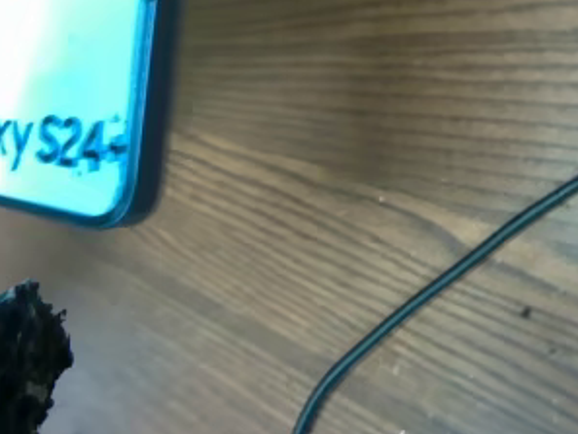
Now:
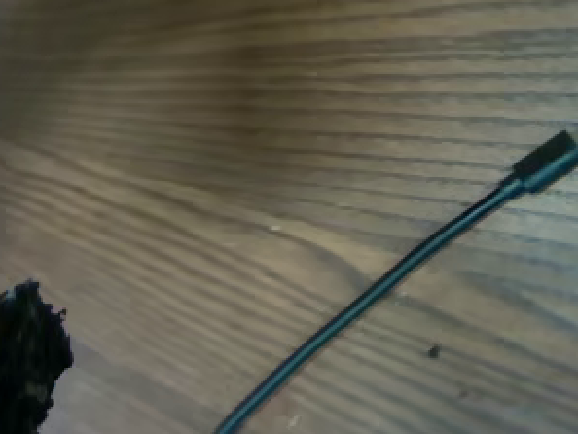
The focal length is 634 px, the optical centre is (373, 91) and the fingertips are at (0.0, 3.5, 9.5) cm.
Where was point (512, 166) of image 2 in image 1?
out of view
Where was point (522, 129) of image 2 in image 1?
out of view
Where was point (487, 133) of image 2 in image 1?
out of view
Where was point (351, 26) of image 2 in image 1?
[452, 20]
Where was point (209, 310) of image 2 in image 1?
[319, 269]
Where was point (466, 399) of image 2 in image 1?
[555, 355]
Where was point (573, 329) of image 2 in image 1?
out of view
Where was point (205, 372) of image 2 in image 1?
[315, 323]
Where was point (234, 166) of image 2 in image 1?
[343, 143]
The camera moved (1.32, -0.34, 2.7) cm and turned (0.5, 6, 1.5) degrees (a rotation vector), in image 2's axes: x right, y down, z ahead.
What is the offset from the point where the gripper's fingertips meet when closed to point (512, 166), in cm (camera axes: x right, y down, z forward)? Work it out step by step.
Match in image 1: out of view, so can't triangulate
Estimated depth ≈ 19.9 cm
Right of the camera = (x - centre x) * depth / focal length = (512 - 373) * 19.9 / 634 = 4.4 cm
Down from the camera = (y - centre y) * depth / focal length = (166 - 91) * 19.9 / 634 = 2.4 cm
Offset = (right, down, depth) - fingertips = (4.4, 2.4, 19.9) - (0.0, 3.5, 9.5) = (4.4, -1.1, 10.4) cm
Would closing now pinch that exact spot? no
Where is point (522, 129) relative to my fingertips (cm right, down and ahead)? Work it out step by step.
Match in image 1: out of view, so can't triangulate
Estimated depth ≈ 20.1 cm
Right of the camera = (x - centre x) * depth / focal length = (522 - 373) * 20.1 / 634 = 4.7 cm
Down from the camera = (y - centre y) * depth / focal length = (129 - 91) * 20.1 / 634 = 1.2 cm
Offset = (right, down, depth) - fingertips = (4.7, 1.2, 20.1) - (0.0, 3.5, 9.5) = (4.7, -2.3, 10.6) cm
Would closing now pinch that exact spot? no
